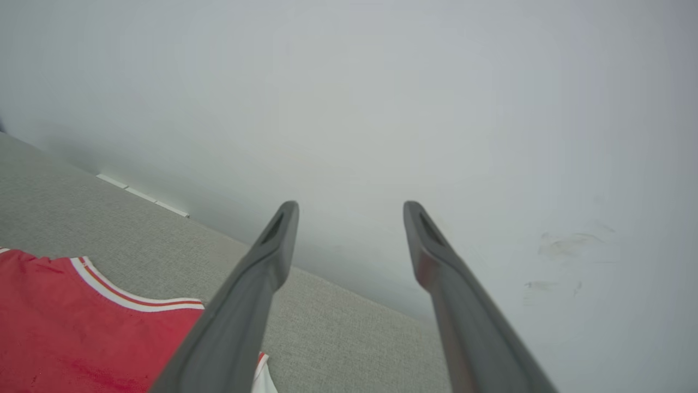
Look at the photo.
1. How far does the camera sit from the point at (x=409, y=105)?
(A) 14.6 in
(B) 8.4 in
A
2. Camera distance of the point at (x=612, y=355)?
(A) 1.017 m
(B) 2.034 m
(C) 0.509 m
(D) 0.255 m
C
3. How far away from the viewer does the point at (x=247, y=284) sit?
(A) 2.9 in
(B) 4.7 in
A
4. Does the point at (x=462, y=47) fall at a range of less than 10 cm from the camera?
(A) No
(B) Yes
A
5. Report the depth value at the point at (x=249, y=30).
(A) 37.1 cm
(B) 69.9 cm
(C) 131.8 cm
A
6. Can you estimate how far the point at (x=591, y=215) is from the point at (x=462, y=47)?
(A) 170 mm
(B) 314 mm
B
